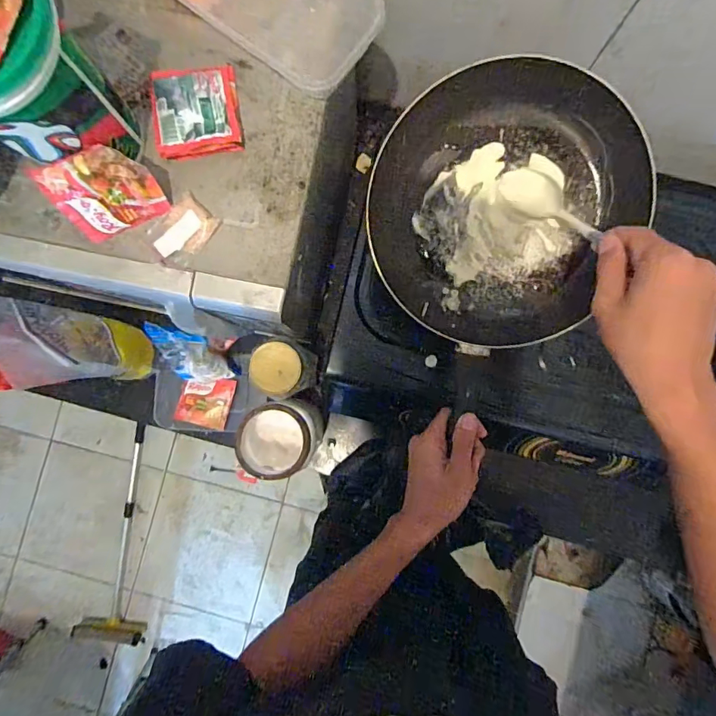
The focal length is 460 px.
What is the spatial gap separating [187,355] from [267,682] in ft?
1.31

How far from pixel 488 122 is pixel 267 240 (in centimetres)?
23.9

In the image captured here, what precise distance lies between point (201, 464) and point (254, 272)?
1.23 meters

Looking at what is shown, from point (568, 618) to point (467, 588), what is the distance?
0.98 meters

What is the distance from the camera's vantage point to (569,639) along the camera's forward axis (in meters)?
1.38

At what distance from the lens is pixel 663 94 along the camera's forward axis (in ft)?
1.80

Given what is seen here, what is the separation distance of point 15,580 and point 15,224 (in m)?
1.57

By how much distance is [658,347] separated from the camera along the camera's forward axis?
0.32 metres

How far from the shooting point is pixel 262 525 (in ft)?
4.92

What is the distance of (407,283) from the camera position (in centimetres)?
48.2

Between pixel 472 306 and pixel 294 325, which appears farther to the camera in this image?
pixel 294 325

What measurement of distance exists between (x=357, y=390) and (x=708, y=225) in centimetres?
51.1

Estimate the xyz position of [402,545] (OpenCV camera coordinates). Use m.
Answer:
(0.045, 0.189, 0.461)

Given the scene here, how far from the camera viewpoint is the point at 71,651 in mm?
1444

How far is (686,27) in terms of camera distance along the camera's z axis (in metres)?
0.47

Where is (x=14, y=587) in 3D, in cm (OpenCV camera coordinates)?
(-112.3, 75.2, 149.7)

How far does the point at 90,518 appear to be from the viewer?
1.50 m

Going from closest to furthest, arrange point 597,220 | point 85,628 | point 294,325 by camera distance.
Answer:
point 597,220, point 294,325, point 85,628

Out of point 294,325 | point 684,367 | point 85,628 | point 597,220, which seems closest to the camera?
point 684,367

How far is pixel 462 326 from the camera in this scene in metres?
0.49

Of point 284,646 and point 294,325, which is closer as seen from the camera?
point 284,646

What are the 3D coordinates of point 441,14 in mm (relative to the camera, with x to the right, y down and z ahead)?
(93, -382, 509)

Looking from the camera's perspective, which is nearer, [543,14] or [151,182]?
[151,182]
